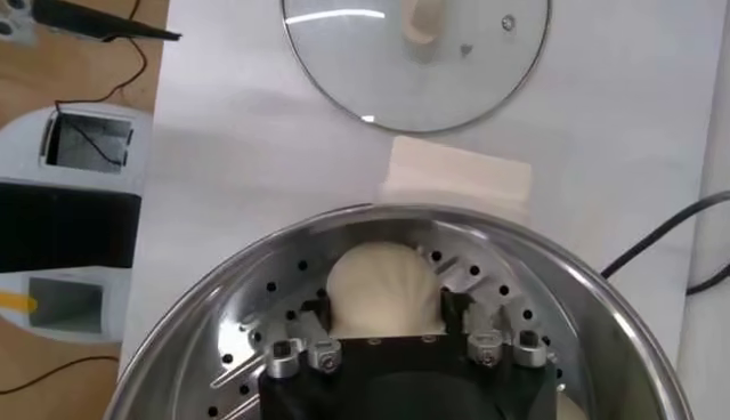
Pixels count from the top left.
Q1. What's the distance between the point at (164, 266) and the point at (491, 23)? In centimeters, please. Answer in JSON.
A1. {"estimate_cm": 41.9}

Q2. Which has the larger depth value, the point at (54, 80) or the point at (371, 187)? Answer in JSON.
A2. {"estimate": "point at (54, 80)"}

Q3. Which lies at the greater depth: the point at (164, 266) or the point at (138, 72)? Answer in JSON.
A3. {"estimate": "point at (138, 72)"}

